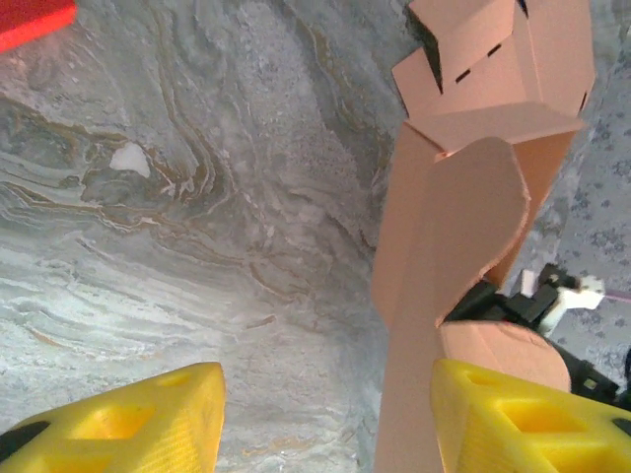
Relative to the camera, point (255,83) sits at a depth of ten inches.
The scene depth at point (537,220) is twenty inches.
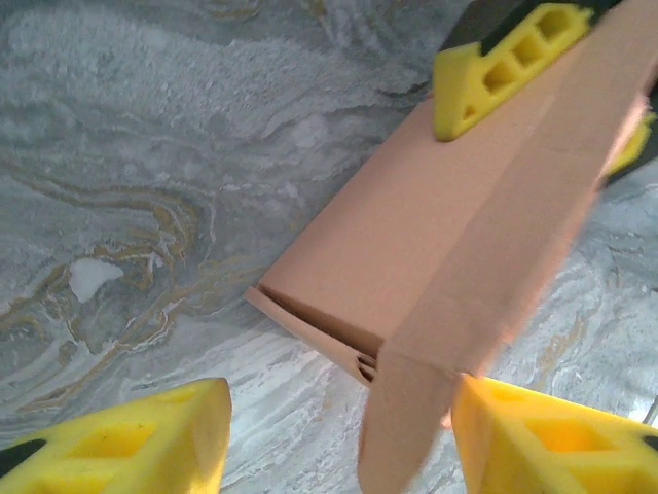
Relative to the camera, point (56,380) sits at a depth of seven inches.
The scene depth at point (340,214) is eight inches.
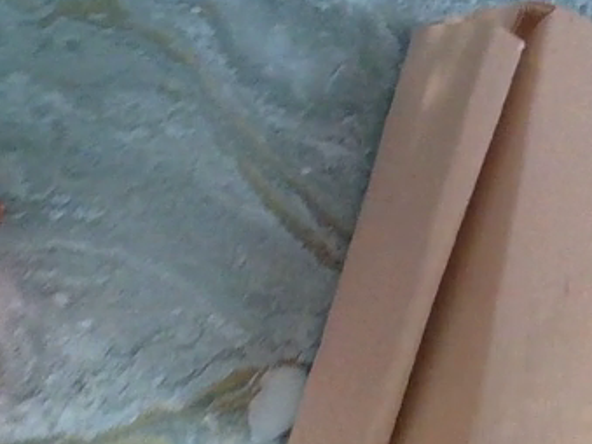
Relative to the camera, point (514,271) sits at a depth of four inches.
The scene depth at point (573,28) is four inches.
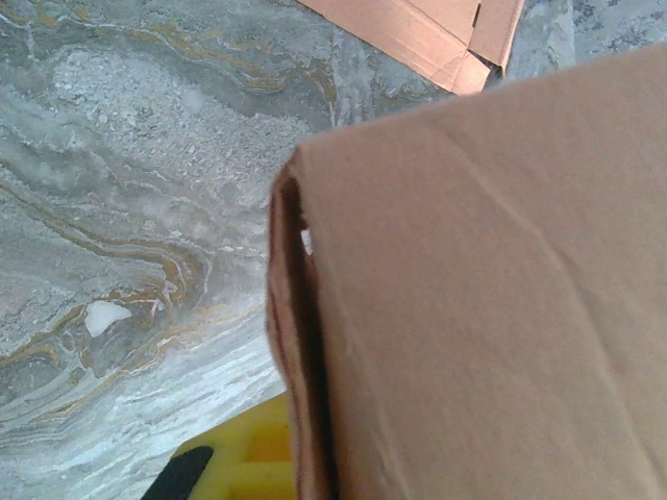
Relative to the camera, point (172,120) sits at a depth of nine inches.
The scene depth at point (527,155) is two inches.
